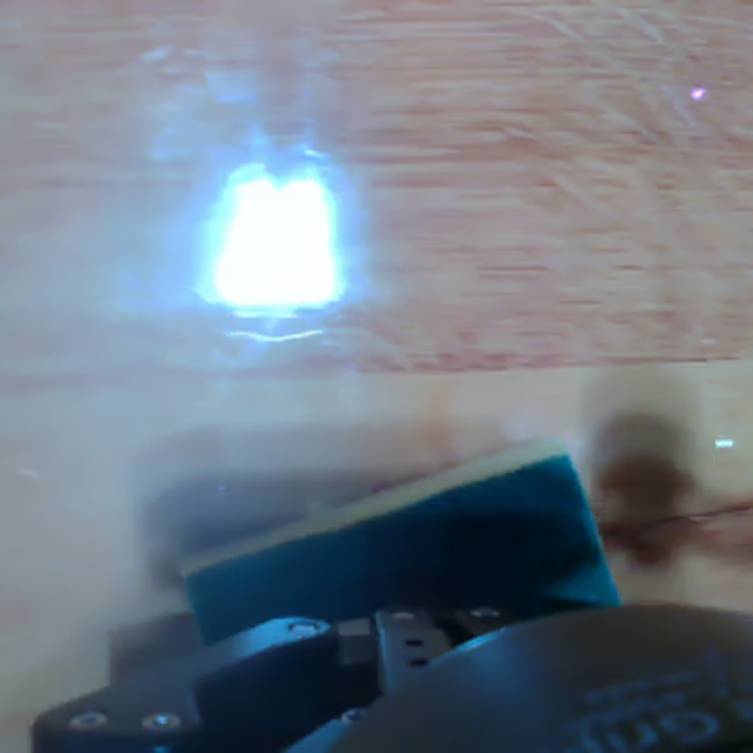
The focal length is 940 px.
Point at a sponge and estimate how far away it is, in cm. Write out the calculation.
Position in the image: (477, 536)
Endpoints: (184, 582), (593, 521)
Size in the image = √((593 − 184)² + (582 − 521)²) = 414 px
Actual size ≈ 8.9 cm
Depth = focal length × actual size ÷ size in the image = 940 × 8.9 ÷ 414 = 20.2 cm
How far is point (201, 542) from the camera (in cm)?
23.9
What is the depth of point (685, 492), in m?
0.24
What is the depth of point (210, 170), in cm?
23.7
